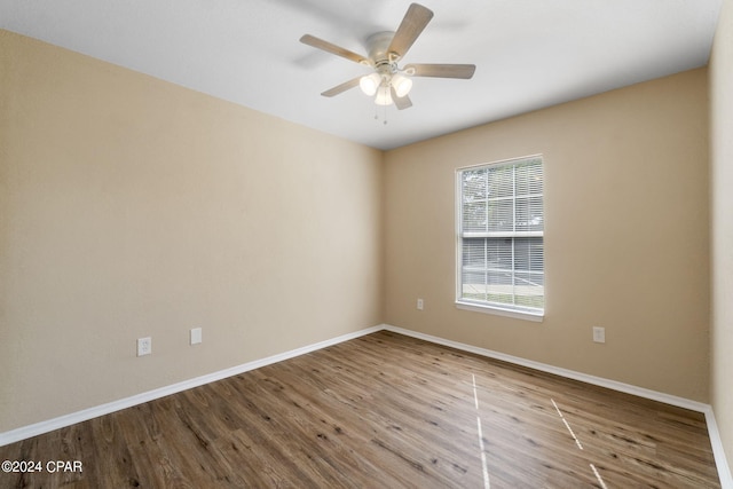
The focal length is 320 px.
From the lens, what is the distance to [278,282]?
3217 millimetres

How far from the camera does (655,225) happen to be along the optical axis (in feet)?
7.82

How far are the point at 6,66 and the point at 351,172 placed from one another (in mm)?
2841

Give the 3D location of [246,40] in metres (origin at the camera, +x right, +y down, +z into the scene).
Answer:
(-0.75, -1.28, 1.97)

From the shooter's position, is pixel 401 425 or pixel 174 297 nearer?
pixel 401 425

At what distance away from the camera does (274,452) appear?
181 centimetres

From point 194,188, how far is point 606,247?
346cm

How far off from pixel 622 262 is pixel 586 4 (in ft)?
6.18

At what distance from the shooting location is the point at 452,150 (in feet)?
11.9

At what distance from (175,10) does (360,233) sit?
276cm

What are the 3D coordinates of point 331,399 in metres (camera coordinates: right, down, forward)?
(-0.27, 1.19, 2.42)

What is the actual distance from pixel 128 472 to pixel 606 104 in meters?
4.10

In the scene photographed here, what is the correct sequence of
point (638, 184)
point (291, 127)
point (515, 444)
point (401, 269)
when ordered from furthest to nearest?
point (401, 269) > point (291, 127) > point (638, 184) > point (515, 444)

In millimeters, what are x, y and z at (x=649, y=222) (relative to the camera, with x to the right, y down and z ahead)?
(2163, -166, 2408)

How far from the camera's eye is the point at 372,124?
11.1ft

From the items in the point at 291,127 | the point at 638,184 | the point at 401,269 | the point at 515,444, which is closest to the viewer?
the point at 515,444

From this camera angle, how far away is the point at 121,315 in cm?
228

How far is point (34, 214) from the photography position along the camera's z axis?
1.97 metres

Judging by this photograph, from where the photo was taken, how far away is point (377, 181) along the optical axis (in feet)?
14.1

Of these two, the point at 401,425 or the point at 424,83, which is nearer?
the point at 401,425

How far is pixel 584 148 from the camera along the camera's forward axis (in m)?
2.72

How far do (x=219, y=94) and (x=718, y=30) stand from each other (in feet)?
11.0

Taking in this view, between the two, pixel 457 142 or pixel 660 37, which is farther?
pixel 457 142
